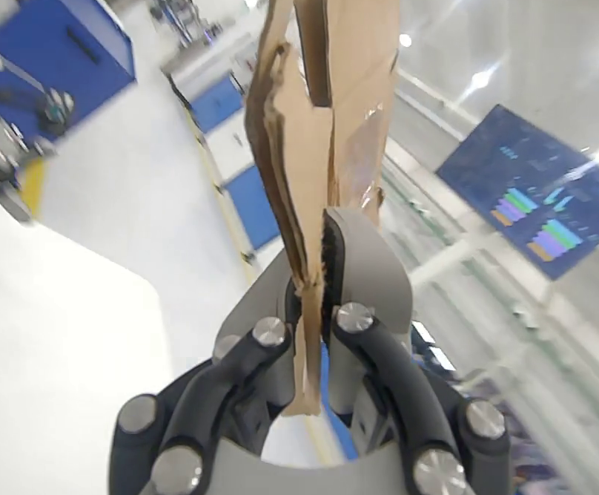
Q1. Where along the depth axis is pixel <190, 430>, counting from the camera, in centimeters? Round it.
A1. The camera is 7 centimeters from pixel <190, 430>.

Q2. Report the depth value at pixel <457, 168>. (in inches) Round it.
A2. I'd estimate 139 inches.

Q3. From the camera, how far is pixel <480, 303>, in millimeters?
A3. That's 4413 millimeters.

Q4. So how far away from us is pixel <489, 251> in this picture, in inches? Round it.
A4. Roughly 155 inches from the viewpoint.

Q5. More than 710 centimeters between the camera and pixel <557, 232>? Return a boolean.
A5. False

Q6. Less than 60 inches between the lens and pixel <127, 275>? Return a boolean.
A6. True

